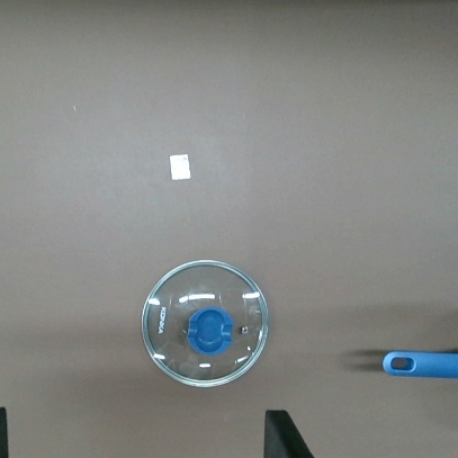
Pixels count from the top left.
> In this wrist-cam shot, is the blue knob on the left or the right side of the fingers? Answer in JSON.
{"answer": "right"}
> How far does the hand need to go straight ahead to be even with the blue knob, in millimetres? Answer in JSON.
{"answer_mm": 383}
